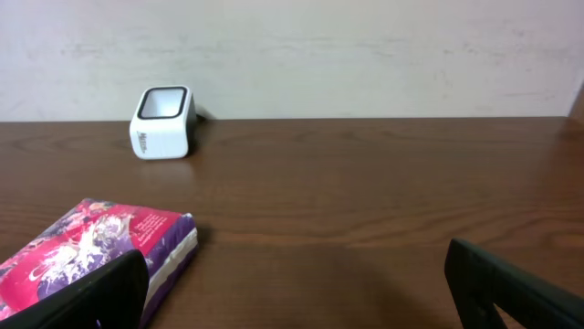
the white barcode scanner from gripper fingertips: 423 mm
